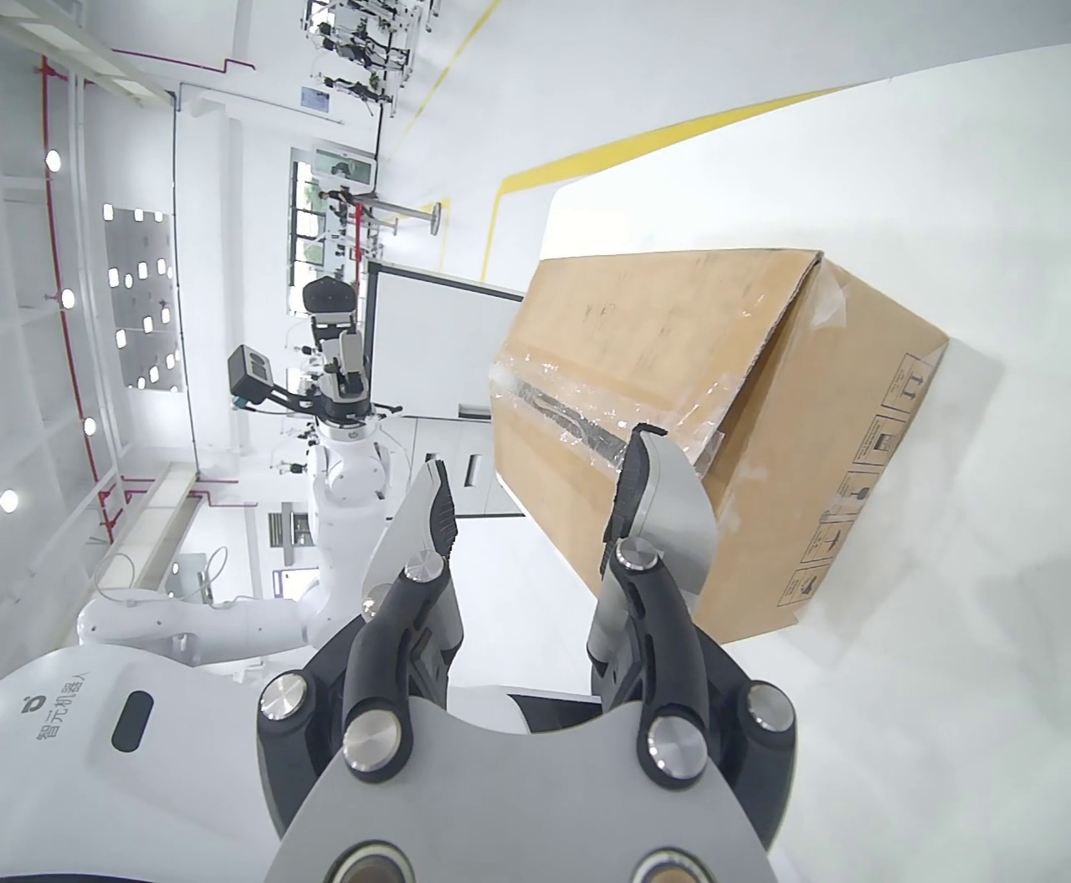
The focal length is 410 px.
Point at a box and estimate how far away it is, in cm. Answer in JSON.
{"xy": [786, 375], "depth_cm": 20.0}
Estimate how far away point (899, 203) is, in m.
0.273
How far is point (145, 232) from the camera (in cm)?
436.2
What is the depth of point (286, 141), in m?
4.404
